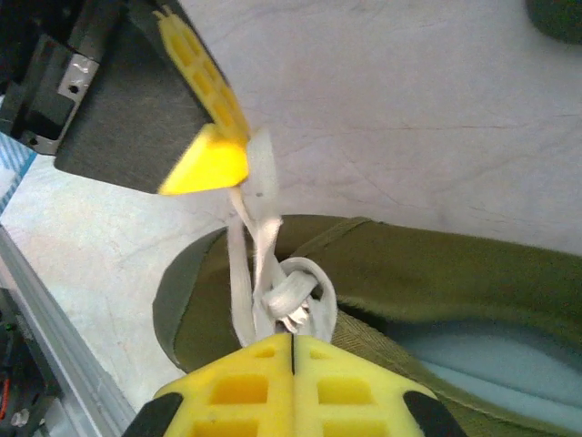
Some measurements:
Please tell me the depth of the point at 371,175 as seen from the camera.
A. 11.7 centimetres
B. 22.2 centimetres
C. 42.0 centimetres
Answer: B
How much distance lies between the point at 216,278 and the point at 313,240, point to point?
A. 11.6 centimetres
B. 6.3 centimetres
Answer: B
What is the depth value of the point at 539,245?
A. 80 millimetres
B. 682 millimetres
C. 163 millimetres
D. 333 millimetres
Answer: C
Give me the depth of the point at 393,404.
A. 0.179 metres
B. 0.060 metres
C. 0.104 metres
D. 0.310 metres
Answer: B
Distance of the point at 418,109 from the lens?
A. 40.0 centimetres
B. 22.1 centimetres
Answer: B
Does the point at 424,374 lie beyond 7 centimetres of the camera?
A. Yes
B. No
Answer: A
